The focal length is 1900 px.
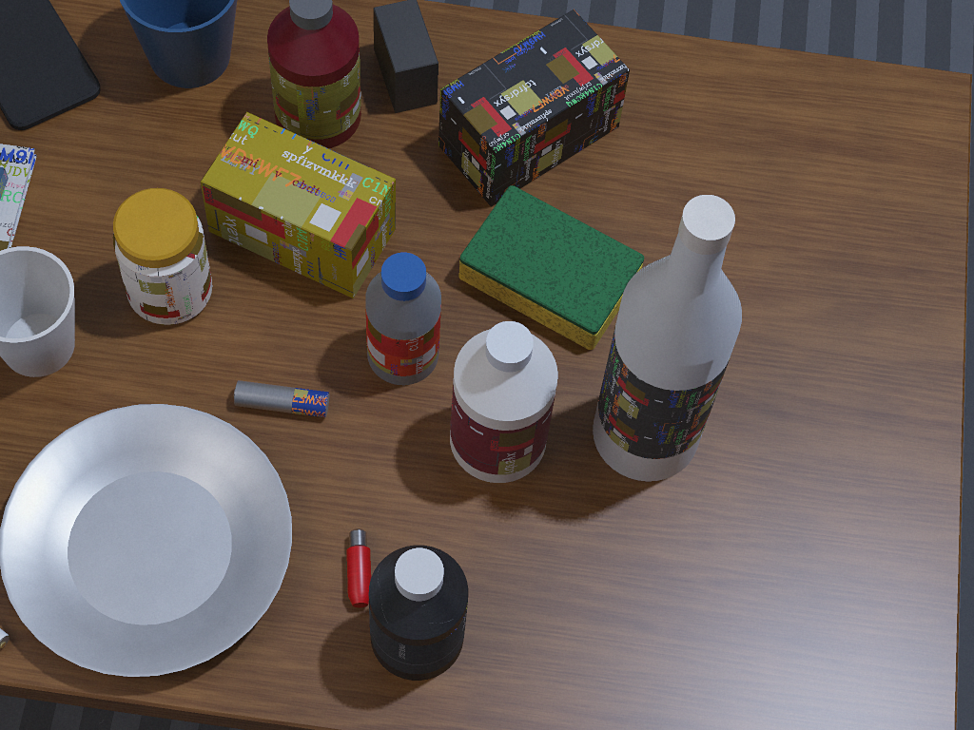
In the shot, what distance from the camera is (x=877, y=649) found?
4.219 ft

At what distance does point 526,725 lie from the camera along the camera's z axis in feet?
4.109

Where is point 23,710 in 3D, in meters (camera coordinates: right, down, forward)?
(-0.465, 0.346, 1.901)

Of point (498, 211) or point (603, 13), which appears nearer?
point (498, 211)

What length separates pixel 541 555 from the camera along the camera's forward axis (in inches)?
51.38

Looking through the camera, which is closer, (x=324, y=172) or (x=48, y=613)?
(x=48, y=613)

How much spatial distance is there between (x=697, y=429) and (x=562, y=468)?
0.110 meters

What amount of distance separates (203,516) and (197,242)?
189mm

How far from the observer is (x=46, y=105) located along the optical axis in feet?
4.717

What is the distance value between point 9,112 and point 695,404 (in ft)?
1.901

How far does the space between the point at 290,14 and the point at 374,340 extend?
0.239 m

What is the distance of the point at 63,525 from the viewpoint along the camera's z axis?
1.293 meters

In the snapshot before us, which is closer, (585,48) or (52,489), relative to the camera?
(52,489)

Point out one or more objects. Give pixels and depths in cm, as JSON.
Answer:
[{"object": "plate", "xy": [146, 540], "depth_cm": 129.3}, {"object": "battery", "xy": [282, 398], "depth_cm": 132.9}]

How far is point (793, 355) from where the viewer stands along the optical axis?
138.1cm

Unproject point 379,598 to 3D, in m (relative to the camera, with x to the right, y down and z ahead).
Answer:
(-0.067, 0.146, 1.186)

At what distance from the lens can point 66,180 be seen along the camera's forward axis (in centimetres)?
141.9

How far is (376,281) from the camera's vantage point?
50.56 inches
